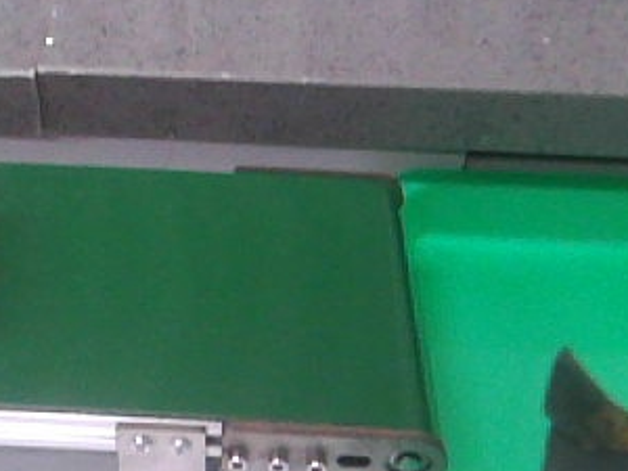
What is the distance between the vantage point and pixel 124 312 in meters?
0.416

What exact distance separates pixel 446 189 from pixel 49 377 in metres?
0.254

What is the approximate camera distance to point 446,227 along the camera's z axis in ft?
1.869

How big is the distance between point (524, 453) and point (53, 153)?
27.3 cm

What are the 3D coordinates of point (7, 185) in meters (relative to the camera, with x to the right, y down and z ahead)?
(-0.142, -0.023, 0.467)

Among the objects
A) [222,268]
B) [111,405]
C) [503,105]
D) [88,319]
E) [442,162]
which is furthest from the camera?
[442,162]

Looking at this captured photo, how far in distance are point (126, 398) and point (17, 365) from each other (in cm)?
4.6

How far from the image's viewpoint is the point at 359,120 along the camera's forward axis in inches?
20.76

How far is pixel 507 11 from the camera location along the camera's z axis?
579 mm

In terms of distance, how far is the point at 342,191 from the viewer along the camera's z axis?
48.5cm

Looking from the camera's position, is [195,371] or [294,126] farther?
[294,126]

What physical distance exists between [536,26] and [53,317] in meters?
0.309

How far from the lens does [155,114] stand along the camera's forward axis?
0.520m

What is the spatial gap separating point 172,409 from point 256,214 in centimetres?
11.6

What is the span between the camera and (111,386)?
387 millimetres

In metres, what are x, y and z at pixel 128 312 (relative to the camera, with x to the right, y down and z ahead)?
(-0.075, 0.032, 0.416)

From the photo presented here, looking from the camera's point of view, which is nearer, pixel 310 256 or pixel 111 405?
pixel 111 405

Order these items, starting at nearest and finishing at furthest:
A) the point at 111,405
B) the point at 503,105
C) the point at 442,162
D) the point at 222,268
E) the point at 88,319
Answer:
the point at 111,405, the point at 88,319, the point at 222,268, the point at 503,105, the point at 442,162

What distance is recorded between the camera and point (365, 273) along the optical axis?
1.466 feet

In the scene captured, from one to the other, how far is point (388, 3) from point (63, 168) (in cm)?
21.1

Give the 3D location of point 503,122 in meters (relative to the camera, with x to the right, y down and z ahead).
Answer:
(0.093, -0.057, 0.530)

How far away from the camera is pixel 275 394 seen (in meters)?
0.391

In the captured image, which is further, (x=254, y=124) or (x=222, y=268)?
(x=254, y=124)
